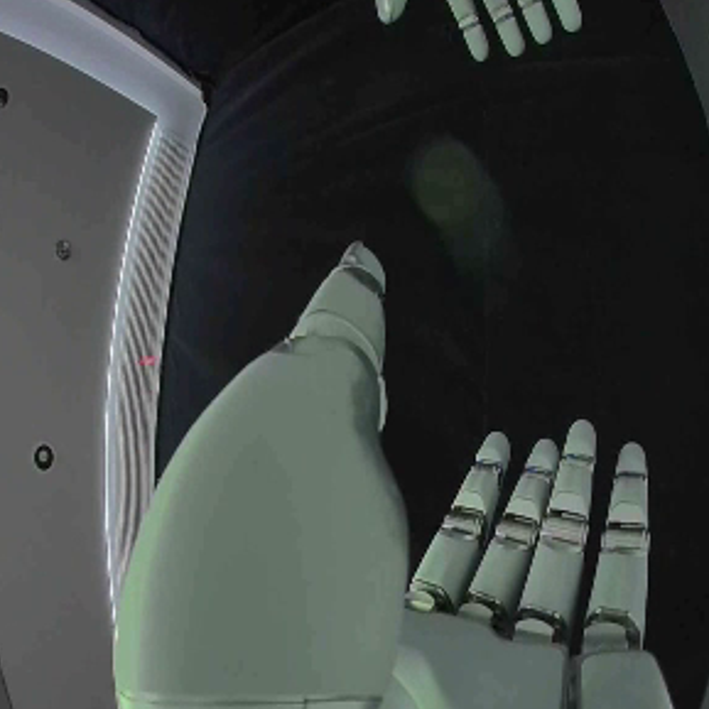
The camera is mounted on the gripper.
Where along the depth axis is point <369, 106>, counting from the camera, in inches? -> 30.4 inches
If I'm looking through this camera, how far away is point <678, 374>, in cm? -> 36.8 centimeters
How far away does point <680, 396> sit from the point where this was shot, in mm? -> 361 millimeters
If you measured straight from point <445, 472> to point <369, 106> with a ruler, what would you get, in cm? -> 71.3 centimeters
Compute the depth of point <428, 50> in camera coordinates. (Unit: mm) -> 709 millimeters
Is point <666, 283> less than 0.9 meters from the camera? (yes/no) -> Yes
